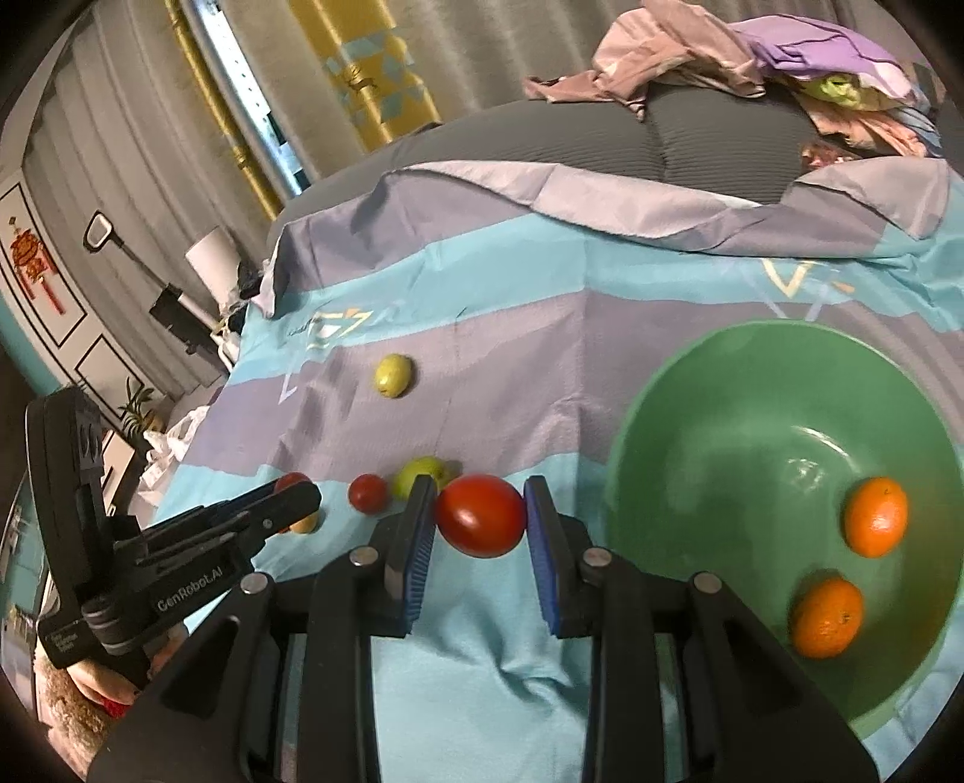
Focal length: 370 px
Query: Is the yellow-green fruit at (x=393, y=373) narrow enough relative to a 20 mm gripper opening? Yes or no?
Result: no
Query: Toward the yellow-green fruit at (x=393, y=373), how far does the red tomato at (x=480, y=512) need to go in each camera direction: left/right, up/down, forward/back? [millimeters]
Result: 85 mm to the left, 54 mm up and 238 mm forward
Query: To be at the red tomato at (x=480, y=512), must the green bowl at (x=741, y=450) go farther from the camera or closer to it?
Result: closer
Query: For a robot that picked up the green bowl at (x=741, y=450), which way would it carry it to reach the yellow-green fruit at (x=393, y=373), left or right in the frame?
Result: left
